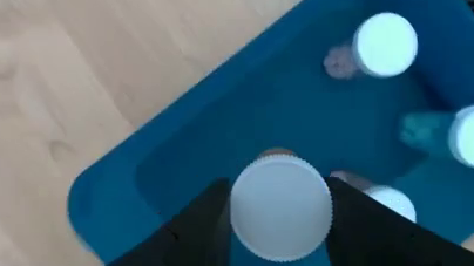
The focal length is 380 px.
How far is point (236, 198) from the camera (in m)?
0.093
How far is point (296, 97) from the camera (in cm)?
22.1
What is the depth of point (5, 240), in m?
0.216
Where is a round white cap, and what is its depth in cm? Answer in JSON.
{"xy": [279, 206], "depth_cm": 9.2}
